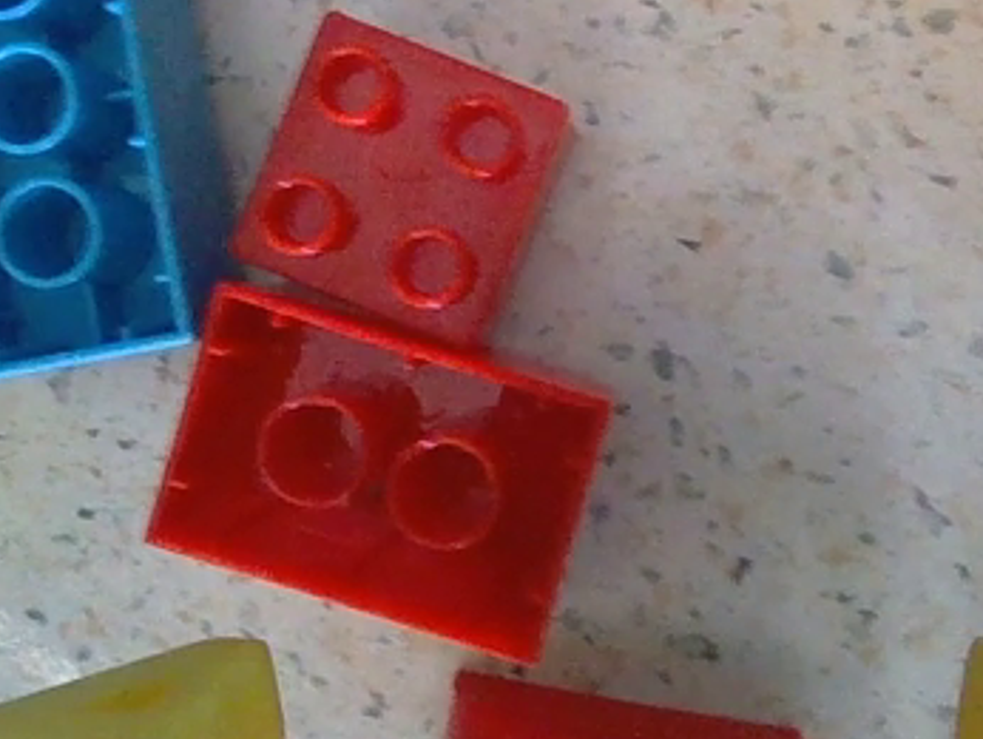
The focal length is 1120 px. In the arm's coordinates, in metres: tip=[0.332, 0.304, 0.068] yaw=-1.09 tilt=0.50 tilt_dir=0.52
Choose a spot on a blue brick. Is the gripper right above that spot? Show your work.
Blue brick: pixel (63, 183)
Going straight down, the gripper lands at: (624, 556)
Gap right in the image ≈ -0.064 m
Gap up in the image ≈ 0.048 m
Image right, in the arm's axes = (cos(yaw), sin(yaw)) = (cos(-1.09), sin(-1.09)) = (0.462, -0.887)
Image up, in the arm's axes = (-sin(yaw), cos(yaw)) = (0.887, 0.462)
Move = gap right · image right + gap up · image up = -0.064 · (0.462, -0.887) + 0.048 · (0.887, 0.462) = (0.013, 0.079) m
New position = tip + move = (0.332, 0.304) + (0.013, 0.079) = (0.345, 0.383) m
Distance to move = √(0.013² + 0.079²) = 0.080 m
Lined up (within 0.02 m)? 0.080 ≥ 0.02, so no
